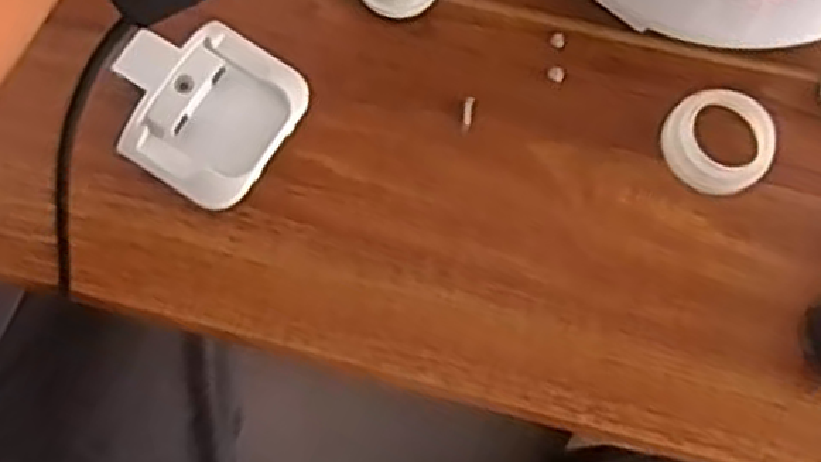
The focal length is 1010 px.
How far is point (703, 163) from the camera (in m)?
0.428
